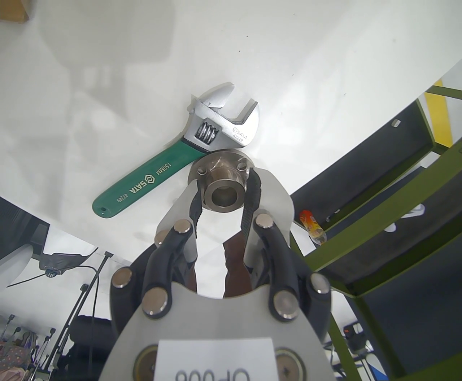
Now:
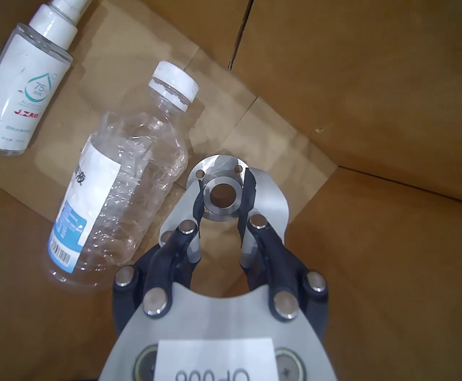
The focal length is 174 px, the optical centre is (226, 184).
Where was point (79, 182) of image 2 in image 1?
out of view
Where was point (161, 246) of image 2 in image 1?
on the gripper
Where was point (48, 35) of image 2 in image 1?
out of view
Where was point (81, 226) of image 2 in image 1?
out of view
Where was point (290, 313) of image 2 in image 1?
on the gripper
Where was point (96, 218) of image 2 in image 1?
out of view
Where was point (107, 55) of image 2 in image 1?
out of view
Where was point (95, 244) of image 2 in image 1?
out of view
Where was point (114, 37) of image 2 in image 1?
out of view
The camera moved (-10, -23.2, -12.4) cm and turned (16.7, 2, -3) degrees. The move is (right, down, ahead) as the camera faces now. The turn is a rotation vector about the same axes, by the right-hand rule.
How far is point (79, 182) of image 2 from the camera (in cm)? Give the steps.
Match in image 1: out of view, so can't triangulate
Depth by eye ≈ 10.6 cm
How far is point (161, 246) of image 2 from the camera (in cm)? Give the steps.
Match in image 1: it moves with the camera, so can't triangulate
Depth by eye ≈ 8.1 cm
